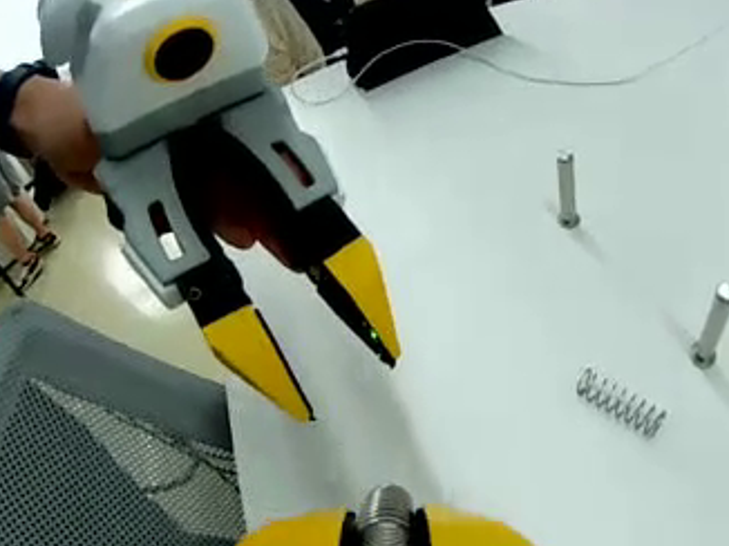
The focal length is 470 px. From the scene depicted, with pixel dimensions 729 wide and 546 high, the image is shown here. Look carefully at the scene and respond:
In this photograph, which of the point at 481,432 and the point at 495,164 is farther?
the point at 495,164

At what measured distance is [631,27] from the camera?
511 millimetres

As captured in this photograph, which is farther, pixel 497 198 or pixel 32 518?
pixel 497 198

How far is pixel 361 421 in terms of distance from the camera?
263 millimetres

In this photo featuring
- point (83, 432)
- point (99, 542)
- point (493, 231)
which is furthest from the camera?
point (493, 231)

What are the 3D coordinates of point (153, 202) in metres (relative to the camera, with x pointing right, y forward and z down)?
(-0.081, 0.167, -0.027)

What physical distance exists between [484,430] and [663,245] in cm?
17.6

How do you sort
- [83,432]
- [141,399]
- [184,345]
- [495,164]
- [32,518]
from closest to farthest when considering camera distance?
[32,518] → [83,432] → [141,399] → [495,164] → [184,345]

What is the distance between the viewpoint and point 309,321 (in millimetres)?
333

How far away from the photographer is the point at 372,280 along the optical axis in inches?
6.87

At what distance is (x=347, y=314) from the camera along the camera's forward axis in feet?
0.581

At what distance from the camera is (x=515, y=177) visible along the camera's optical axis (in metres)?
0.367

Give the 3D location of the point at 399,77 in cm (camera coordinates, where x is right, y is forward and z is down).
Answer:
(4.4, 58.8, -26.1)

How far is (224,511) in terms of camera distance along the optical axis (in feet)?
0.894

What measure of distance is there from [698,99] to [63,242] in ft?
10.593

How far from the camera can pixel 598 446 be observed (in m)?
0.204

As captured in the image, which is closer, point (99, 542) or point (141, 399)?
point (99, 542)

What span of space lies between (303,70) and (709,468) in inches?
33.41

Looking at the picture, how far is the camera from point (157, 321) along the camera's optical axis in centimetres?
168.4

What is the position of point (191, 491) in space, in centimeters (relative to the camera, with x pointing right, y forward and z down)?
(-11.3, 26.5, 13.9)

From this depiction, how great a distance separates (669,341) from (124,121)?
0.288 m

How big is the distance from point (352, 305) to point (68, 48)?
144 millimetres

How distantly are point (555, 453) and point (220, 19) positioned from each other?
240 millimetres
